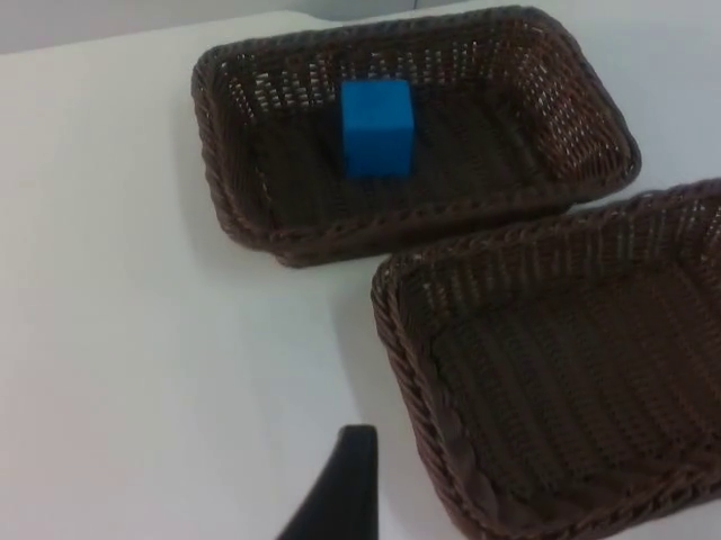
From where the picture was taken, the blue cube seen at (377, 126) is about four hundred seventy-nine millimetres away.
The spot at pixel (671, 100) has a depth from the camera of six hundred eight millimetres.
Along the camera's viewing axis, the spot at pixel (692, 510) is four hundred seventeen millimetres out.
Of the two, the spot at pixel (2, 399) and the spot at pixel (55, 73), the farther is the spot at pixel (55, 73).
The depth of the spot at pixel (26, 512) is four hundred millimetres.
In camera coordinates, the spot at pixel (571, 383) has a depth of four hundred forty-five millimetres.
